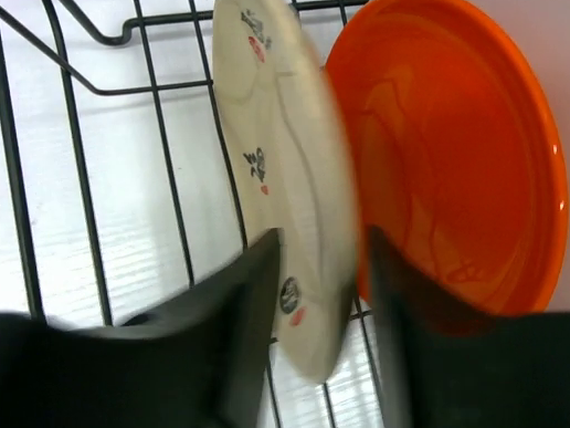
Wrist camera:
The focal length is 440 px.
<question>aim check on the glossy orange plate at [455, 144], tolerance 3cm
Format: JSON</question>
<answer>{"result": false}</answer>
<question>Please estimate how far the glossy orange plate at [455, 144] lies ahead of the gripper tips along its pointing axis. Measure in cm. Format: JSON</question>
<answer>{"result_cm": 3.2}</answer>
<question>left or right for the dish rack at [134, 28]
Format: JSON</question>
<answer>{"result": "left"}</answer>
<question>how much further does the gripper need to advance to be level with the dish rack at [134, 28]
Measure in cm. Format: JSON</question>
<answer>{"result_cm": 13.1}</answer>
